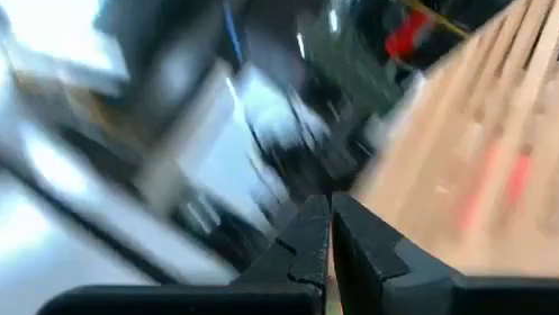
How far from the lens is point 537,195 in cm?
13.2

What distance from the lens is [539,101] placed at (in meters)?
0.165

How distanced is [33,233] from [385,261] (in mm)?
2489

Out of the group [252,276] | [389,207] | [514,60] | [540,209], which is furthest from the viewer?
[389,207]

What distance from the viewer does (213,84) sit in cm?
367.2

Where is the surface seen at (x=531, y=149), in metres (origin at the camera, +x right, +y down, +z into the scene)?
(0.107, -0.004, 0.150)

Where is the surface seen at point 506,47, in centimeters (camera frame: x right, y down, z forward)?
(15.9, -7.7, 24.5)

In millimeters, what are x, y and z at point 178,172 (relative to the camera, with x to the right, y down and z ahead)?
(-995, 148, 3646)

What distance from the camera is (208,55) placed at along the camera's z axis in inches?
144.37

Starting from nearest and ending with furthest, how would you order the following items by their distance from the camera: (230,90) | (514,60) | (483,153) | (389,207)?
(483,153) → (514,60) → (389,207) → (230,90)

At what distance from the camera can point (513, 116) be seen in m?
0.179

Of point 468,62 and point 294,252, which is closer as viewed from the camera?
point 294,252

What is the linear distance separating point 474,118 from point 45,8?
11.419 feet

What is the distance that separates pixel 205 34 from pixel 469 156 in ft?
12.366

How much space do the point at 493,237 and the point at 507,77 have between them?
0.393 ft

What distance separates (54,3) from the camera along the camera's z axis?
2.898 meters

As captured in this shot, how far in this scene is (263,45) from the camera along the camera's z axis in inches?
143.80

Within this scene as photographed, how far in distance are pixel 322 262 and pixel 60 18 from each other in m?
3.608

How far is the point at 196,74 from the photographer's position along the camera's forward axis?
367.3cm

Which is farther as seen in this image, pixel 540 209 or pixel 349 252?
pixel 540 209

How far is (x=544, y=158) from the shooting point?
0.453 feet

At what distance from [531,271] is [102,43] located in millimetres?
3782

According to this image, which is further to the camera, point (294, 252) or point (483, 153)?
point (483, 153)
